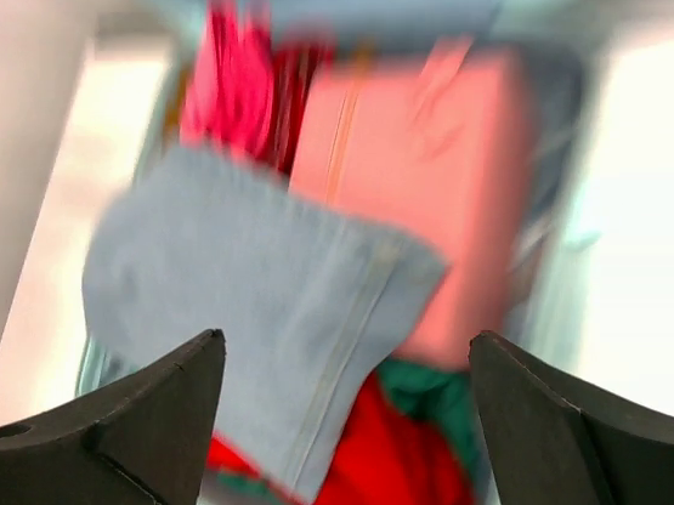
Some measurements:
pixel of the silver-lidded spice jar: No silver-lidded spice jar in view.
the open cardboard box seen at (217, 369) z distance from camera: Can't see any open cardboard box.
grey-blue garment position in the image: (251, 302)
